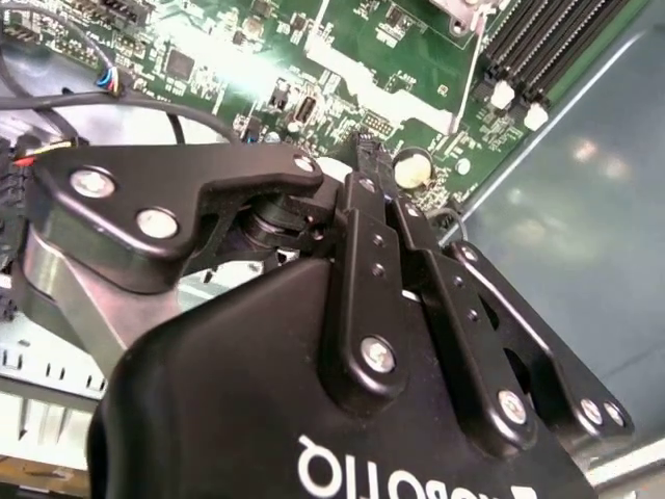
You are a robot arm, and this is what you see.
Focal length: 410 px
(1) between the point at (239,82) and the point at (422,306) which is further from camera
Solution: the point at (239,82)
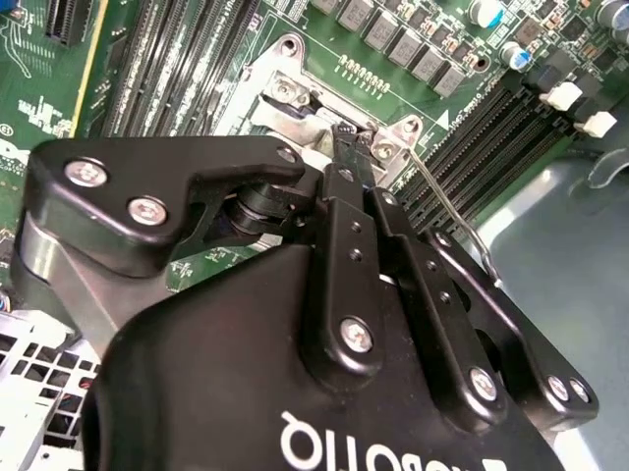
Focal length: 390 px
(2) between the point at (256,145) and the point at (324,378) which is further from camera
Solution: the point at (256,145)
